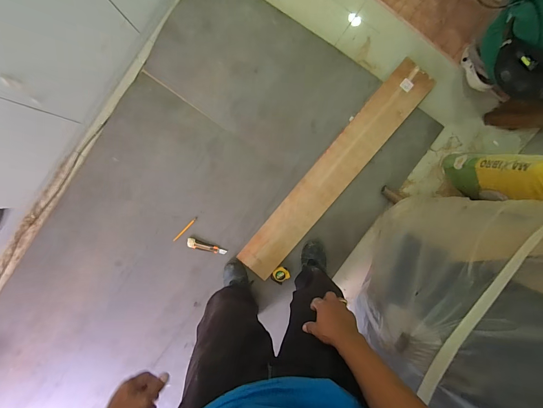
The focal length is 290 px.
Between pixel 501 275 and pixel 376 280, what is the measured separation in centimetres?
35.5

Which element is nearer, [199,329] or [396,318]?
[396,318]

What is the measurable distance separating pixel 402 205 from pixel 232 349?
0.934 metres

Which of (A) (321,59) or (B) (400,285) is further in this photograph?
(A) (321,59)

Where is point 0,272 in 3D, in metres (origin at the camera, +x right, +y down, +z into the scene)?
(-1.316, 0.334, 1.395)

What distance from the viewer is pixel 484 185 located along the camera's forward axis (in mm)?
1025

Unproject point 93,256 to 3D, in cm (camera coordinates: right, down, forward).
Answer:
(-82.4, 24.1, 133.0)

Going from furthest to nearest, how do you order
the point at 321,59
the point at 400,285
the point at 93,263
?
the point at 93,263
the point at 321,59
the point at 400,285

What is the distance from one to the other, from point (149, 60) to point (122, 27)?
0.175m

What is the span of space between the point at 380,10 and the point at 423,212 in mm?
878

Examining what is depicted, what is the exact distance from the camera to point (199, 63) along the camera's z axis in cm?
119.8

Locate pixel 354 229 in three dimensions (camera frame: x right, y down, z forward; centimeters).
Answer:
(38.3, 11.9, 131.9)

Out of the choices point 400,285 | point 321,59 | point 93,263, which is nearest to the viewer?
point 400,285

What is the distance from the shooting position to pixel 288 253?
1.311 metres

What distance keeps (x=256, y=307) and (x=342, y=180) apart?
0.683 meters

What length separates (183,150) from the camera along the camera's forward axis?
127.0 cm

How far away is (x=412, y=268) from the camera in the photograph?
0.822 meters

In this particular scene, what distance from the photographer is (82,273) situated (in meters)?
1.341

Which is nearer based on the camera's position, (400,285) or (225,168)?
(400,285)

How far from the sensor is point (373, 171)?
4.114ft

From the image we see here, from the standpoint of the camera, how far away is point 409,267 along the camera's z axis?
83.5 cm

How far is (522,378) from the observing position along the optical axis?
421mm

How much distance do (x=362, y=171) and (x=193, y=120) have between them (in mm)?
767
